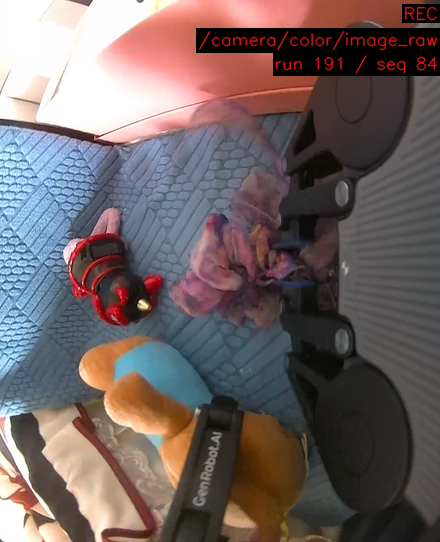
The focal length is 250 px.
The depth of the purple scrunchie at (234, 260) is 12.9cm.
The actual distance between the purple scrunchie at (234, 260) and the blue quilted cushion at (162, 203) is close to 12.5cm.
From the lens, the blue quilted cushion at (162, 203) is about 22.5cm away.
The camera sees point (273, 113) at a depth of 17.3cm.
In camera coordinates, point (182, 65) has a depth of 12.6cm.
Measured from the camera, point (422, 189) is 3.3cm away.
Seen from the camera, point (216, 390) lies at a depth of 19.5cm.
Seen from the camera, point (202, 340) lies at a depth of 20.0cm.
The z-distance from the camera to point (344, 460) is 4.6cm.
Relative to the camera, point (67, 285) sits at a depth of 25.8cm.
